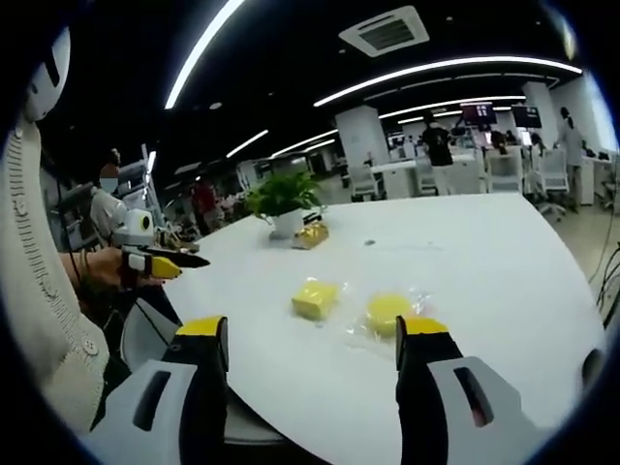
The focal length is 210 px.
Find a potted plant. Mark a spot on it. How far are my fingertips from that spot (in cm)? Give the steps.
Where the fingertips would meet: at (328, 312), depth: about 12.8 cm
Potted plant: at (287, 194), depth: about 91.9 cm
Forward = object depth - fingertip depth = 91.9 - 12.8 = 79.1 cm
Right of the fingertips: about -12.1 cm
Down from the fingertips: about -21.4 cm
Straight-line distance = sqrt(forward^2 + right^2 + down^2) = sqrt(79.1^2 + (-12.1)^2 + (-21.4)^2) = 82.8 cm
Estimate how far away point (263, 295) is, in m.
0.55
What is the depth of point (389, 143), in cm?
516.4
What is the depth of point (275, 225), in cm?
99.9
